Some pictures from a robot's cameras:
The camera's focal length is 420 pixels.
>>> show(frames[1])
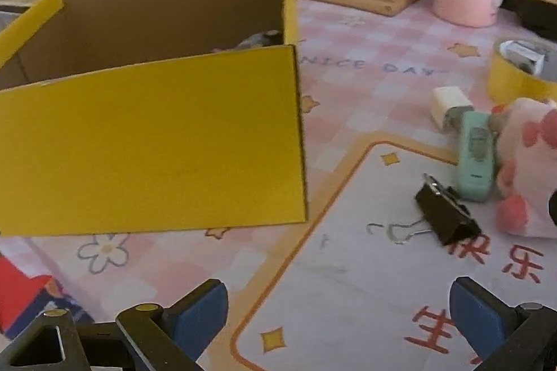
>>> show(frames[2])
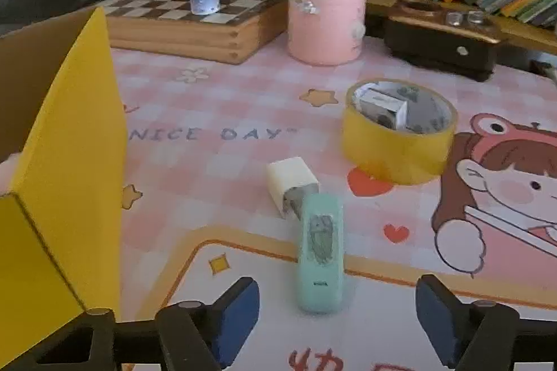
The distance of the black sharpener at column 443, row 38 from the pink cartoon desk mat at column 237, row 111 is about 240 mm.
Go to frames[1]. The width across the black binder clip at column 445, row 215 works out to 25 mm.
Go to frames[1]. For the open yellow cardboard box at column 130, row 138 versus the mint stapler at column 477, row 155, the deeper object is the mint stapler.
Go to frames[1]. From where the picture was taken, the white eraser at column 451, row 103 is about 315 mm away.
